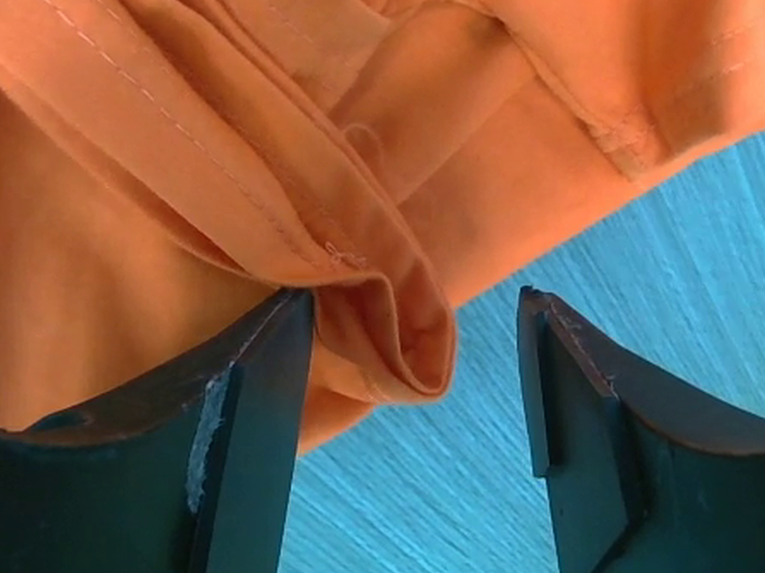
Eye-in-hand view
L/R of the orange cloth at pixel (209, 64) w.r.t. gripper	Left.
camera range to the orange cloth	12 cm.
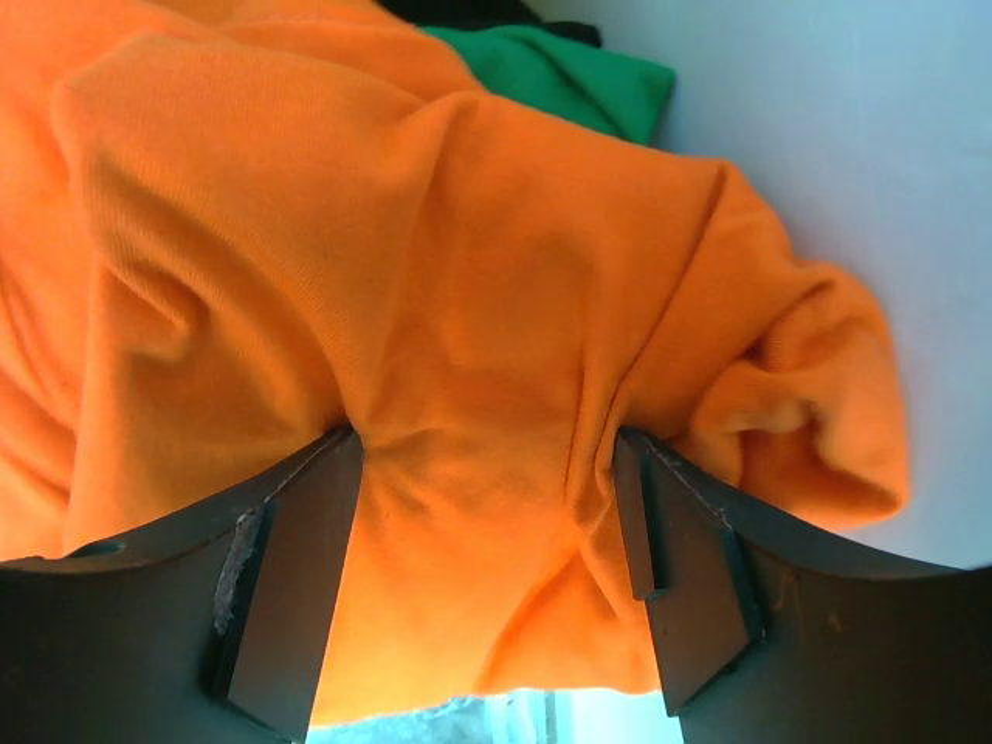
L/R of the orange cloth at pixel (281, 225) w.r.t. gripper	Left.
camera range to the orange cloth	12 cm.
